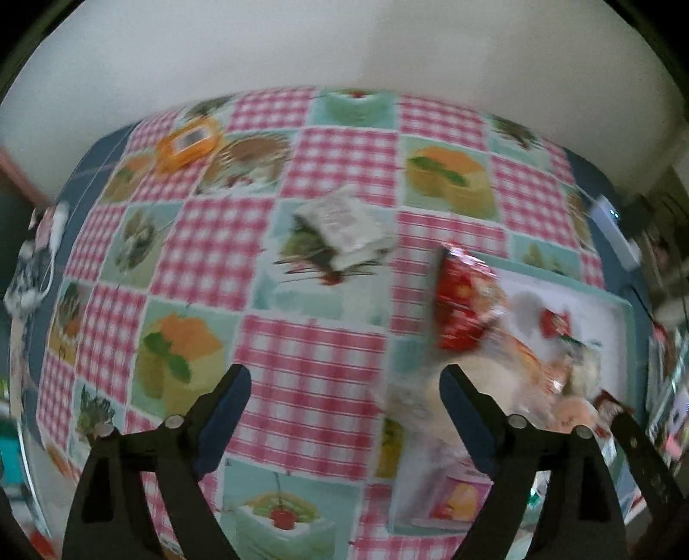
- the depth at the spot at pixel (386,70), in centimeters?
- ~28.9 cm
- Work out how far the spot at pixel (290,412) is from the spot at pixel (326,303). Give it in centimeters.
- ~9.4 cm
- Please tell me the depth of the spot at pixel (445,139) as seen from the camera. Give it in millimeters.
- ~280 mm
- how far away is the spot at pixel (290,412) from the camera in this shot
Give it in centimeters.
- ~19.1 cm
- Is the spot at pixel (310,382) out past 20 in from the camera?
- no
